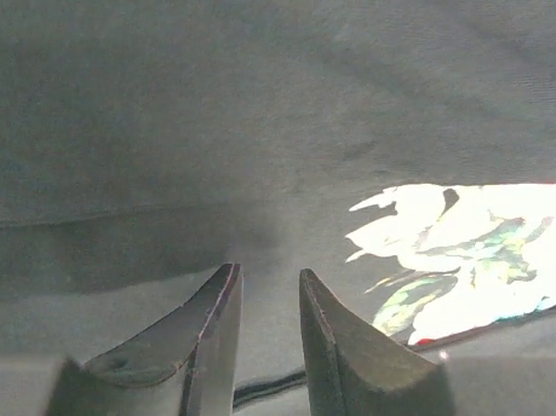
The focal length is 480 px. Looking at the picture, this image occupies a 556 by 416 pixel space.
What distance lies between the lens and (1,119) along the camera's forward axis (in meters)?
0.107

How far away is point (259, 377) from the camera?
0.202m

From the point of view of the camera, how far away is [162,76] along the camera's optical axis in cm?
11.3

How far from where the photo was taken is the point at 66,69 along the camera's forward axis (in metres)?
0.106

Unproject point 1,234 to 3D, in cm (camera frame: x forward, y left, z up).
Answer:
(12.3, 7.3, -0.7)

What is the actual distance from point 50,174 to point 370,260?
4.46 inches

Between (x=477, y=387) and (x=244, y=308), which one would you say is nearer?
(x=477, y=387)

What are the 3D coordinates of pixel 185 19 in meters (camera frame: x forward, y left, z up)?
(0.108, 0.021, 0.043)

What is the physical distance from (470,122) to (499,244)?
0.229 ft

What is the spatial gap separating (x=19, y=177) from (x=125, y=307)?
0.057 meters

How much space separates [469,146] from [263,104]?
0.250ft

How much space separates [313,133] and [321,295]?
0.047 m

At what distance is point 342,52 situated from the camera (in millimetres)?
125

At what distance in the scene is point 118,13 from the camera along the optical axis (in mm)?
103

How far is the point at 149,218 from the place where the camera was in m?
0.136

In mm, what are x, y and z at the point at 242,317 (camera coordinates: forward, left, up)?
(176, 13, -41)

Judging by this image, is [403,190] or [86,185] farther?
[403,190]

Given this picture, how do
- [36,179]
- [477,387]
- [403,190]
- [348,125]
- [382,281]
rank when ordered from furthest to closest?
1. [382,281]
2. [403,190]
3. [348,125]
4. [36,179]
5. [477,387]

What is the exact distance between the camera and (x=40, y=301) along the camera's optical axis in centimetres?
14.1

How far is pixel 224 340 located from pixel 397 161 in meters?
0.081

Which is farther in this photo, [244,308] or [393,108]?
[244,308]

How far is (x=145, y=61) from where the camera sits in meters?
0.110

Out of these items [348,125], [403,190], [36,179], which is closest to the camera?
[36,179]
